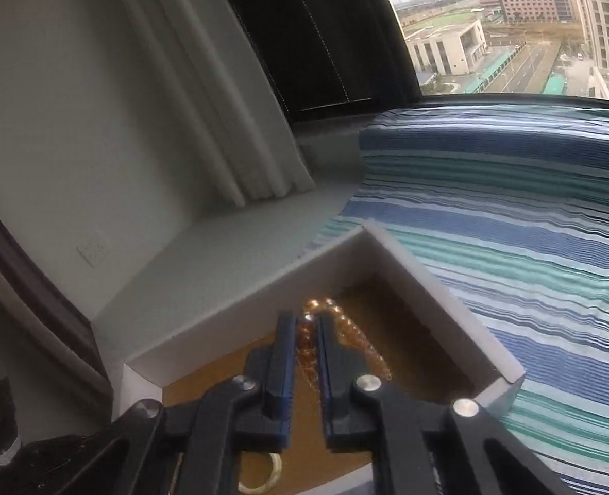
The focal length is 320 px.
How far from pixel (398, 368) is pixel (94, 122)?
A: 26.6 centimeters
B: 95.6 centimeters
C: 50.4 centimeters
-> B
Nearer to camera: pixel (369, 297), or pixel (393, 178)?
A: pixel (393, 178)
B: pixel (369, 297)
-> B
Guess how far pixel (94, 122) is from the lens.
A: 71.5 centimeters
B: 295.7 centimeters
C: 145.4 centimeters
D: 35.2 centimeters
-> A
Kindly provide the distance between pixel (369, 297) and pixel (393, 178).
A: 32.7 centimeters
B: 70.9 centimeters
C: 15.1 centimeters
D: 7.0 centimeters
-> A
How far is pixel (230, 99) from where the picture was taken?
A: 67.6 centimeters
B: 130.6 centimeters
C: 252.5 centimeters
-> A
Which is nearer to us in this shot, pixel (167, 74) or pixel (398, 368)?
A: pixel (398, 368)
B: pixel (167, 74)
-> A
